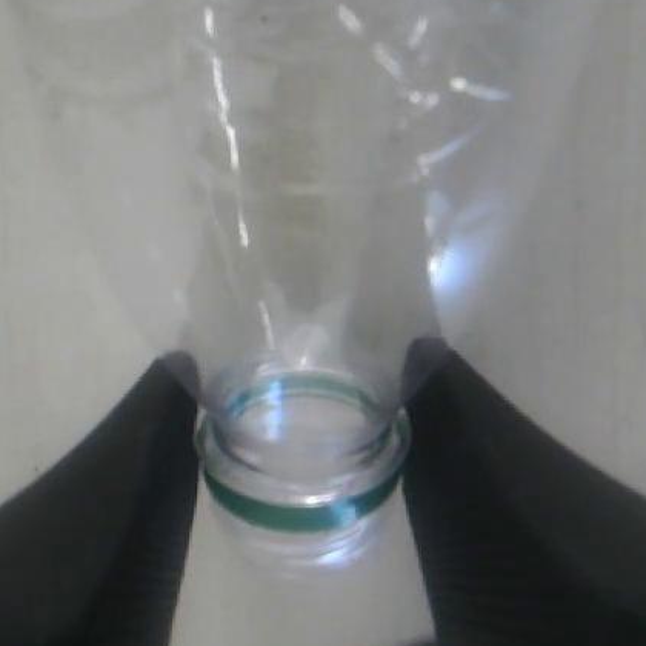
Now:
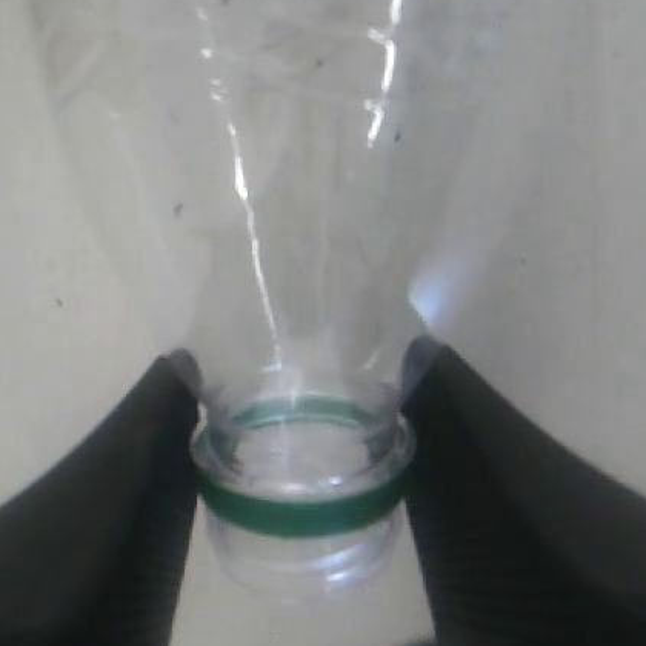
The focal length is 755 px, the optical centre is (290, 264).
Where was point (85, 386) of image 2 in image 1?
out of view
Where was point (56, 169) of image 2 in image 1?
out of view
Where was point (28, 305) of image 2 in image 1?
out of view
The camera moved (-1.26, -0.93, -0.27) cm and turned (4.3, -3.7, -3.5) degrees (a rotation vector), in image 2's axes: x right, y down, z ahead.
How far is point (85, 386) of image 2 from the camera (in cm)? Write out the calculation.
Same point in image 1: out of view, so can't triangulate
Depth by eye: about 16.9 cm
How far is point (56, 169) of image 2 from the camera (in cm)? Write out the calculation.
Same point in image 1: out of view, so can't triangulate
Depth by eye: about 15.7 cm
